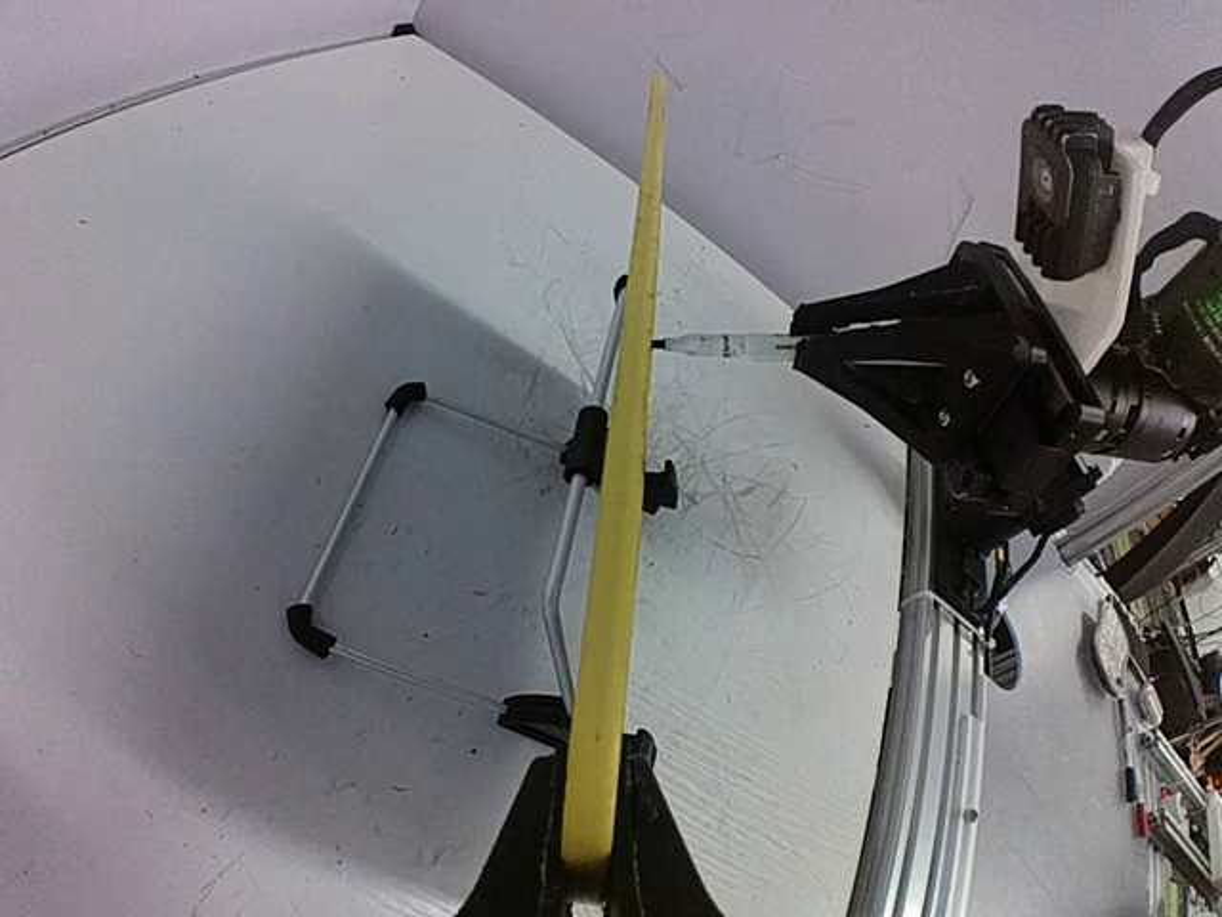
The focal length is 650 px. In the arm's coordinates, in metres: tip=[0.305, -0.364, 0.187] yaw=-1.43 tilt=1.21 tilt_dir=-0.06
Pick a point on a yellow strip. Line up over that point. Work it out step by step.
Yellow strip: at (600, 707)
Where the gripper would land: (376, 844)
Gap right in the picture ≈ -0.013 m (as if seen from straight overhead; perspective puts the point's pixel right of the landing spot)
Gap up in the picture ≈ 0.002 m
Picture right, in the arm's axes = (cos(yaw), sin(yaw)) = (cos(-1.43), sin(-1.43)) = (0.140, -0.990)
Picture up, in the arm's axes = (-sin(yaw), cos(yaw)) = (0.990, 0.140)
Move = gap right × picture right + gap up × picture up = -0.013 × (0.140, -0.990) + 0.002 × (0.990, 0.140) = (0.000, 0.013) m
Target = tip + move = (0.305, -0.364) + (0.000, 0.013) = (0.305, -0.351) m
Distance to move = √(0.000² + 0.013²) = 0.013 m
Lined up before the move (within 0.02 m)? 0.013 < 0.02, so yes
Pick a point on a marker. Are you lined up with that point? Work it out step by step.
Marker: at (694, 344)
Where the gripper would land: (376, 844)
Gap right in the picture ≈ 0.053 m
Gap up in the picture ≈ 0.159 m
Picture right, in the arm's axes = (cos(yaw), sin(yaw)) = (cos(-1.43), sin(-1.43)) = (0.140, -0.990)
Picture up, in the arm's axes = (-sin(yaw), cos(yaw)) = (0.990, 0.140)
Move = gap right × picture right + gap up × picture up = 0.053 × (0.140, -0.990) + 0.159 × (0.990, 0.140) = (0.165, -0.030) m
Target = tip + move = (0.305, -0.364) + (0.165, -0.030) = (0.470, -0.394) m
Distance to move = √(0.165² + (-0.030)²) = 0.168 m
Lined up (within 0.02 m)? 0.168 ≥ 0.02, so no
